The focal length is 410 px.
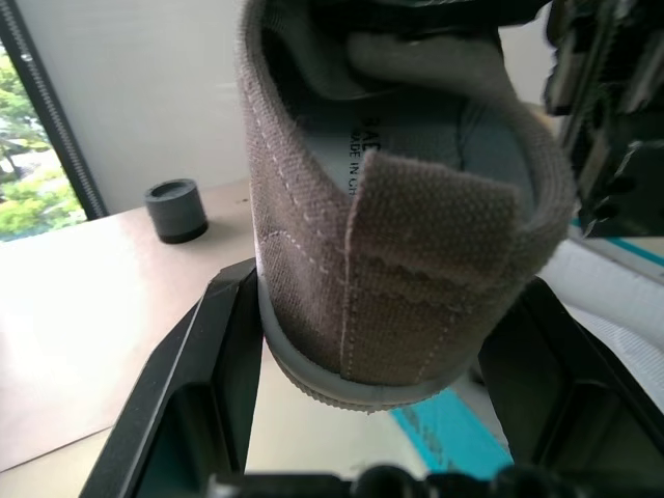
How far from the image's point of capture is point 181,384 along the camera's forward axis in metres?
0.062

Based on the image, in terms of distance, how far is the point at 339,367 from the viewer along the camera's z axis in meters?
0.068

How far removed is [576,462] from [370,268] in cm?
4.9

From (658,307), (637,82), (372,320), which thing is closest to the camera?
(372,320)

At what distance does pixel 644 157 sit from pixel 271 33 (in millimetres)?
81

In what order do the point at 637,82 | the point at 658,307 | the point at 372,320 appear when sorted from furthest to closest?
the point at 658,307 > the point at 637,82 > the point at 372,320

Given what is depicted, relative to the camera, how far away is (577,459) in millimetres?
66

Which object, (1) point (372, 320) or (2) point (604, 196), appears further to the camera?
(2) point (604, 196)

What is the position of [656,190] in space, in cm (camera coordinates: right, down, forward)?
(7.2, -1.3, 9.0)

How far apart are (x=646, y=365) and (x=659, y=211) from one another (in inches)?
5.68

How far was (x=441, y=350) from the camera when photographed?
63 millimetres

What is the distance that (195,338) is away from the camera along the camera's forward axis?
2.71 inches

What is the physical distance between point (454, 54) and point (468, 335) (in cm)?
5.8

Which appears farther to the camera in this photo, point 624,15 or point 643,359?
point 643,359

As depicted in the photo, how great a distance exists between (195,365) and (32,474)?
22.6cm

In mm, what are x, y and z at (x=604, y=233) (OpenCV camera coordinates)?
(65, -4, 97)

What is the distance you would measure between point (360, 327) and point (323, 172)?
0.076 feet

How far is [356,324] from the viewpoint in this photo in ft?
0.199

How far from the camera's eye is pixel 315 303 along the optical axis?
63 mm

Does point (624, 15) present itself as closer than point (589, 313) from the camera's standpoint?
Yes

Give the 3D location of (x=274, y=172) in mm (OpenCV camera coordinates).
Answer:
(-9, -12, 62)

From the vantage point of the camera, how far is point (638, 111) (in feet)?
0.283

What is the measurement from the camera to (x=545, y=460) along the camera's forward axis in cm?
6.9
